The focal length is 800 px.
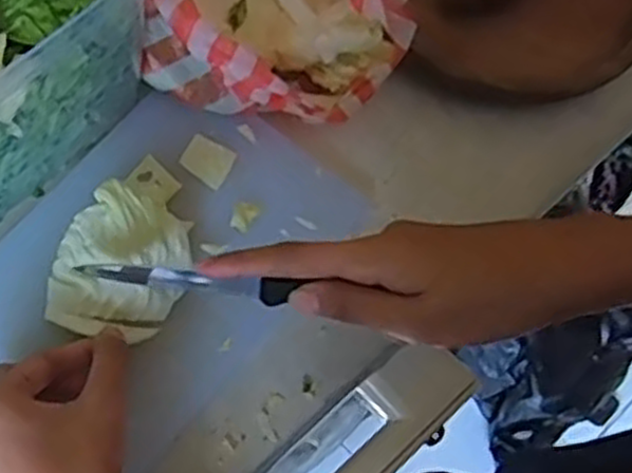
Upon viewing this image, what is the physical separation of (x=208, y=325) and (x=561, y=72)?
27.1cm

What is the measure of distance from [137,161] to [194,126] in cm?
4.0

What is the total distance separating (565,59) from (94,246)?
1.029 feet

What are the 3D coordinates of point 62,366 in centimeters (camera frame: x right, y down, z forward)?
(-12.8, 6.6, 38.7)

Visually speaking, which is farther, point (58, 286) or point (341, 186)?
point (341, 186)

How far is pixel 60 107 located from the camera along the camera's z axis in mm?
400

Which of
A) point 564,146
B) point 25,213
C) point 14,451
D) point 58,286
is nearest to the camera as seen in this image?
point 14,451

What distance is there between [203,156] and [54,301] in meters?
0.124

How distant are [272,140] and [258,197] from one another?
1.50 inches

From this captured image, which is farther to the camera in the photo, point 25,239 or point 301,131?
point 301,131

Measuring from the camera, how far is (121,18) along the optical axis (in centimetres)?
38.9

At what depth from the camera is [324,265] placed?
0.368 meters

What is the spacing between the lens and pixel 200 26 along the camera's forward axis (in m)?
0.420

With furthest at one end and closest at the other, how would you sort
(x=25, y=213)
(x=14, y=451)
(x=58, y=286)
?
(x=25, y=213)
(x=58, y=286)
(x=14, y=451)

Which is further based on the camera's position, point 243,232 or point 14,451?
point 243,232

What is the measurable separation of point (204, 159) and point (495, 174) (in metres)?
0.184

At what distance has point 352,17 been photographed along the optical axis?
0.478m

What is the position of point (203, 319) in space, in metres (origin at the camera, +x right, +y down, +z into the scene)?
(-0.062, 0.045, 0.431)

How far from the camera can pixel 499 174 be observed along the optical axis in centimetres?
52.8

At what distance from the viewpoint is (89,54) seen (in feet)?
1.265

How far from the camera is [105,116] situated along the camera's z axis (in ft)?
1.486

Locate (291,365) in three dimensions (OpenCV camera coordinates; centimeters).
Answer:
(-1.4, 7.1, 43.9)

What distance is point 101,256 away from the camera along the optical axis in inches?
15.87
